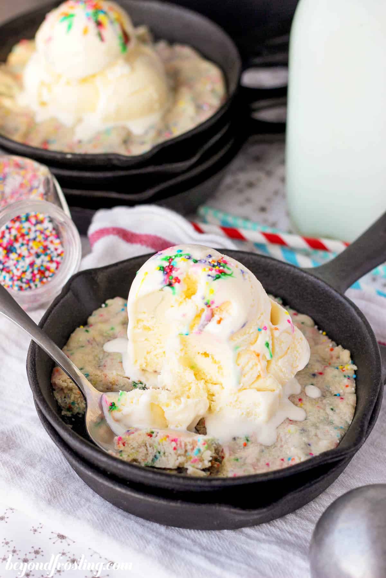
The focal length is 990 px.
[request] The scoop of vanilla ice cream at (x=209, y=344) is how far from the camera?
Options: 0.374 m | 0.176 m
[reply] 0.374 m
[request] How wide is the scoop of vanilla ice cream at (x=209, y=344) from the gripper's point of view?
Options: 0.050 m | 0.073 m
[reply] 0.073 m
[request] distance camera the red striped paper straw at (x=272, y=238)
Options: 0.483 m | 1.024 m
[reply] 0.483 m
